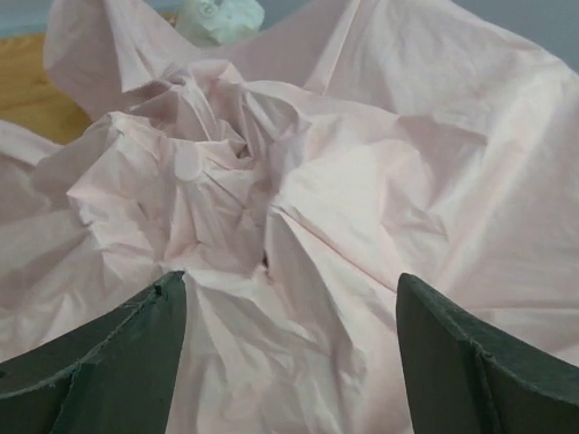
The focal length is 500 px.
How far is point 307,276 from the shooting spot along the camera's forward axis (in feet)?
0.77

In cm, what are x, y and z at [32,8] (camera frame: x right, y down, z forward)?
(-37.7, -30.6, 73.2)

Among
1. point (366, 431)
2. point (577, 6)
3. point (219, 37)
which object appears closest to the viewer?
point (366, 431)

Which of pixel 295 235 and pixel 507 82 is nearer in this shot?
pixel 295 235

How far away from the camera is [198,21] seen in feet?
2.56

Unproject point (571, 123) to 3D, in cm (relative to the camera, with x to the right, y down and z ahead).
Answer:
(16.5, -5.5, 28.8)

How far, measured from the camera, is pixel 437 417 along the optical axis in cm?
10.7

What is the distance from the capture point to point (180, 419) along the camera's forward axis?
0.779ft

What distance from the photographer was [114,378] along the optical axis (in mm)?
88

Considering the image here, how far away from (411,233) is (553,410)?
0.22 m

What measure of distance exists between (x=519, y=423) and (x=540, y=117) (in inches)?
10.54

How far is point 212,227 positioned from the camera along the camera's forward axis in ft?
0.88

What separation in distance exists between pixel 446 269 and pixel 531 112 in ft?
0.36

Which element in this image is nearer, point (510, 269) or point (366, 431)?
point (366, 431)

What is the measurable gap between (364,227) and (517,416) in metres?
0.19

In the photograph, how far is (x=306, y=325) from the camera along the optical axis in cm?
23.8

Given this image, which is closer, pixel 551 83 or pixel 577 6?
pixel 551 83

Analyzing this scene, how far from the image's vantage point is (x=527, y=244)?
27.8 cm

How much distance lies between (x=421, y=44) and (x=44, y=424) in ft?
1.16

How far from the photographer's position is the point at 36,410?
0.06 m

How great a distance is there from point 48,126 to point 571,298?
63.1cm

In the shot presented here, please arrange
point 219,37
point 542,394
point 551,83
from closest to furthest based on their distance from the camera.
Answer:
point 542,394, point 551,83, point 219,37

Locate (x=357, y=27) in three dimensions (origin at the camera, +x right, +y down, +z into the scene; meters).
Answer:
(0.053, -0.148, 0.389)
